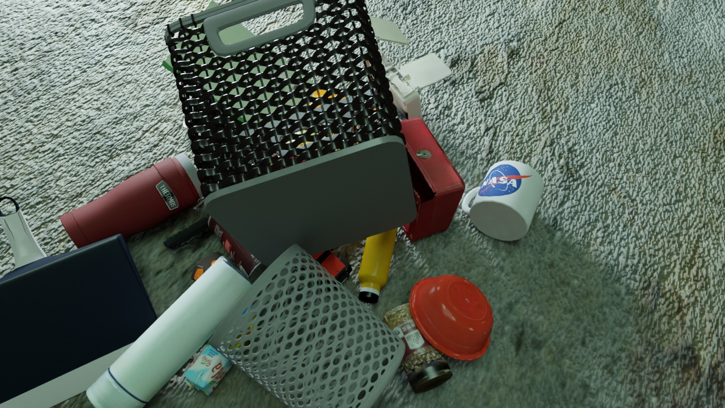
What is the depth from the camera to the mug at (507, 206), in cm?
82.6
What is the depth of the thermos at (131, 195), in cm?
80.7
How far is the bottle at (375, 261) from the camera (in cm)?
77.4
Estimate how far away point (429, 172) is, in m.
0.77
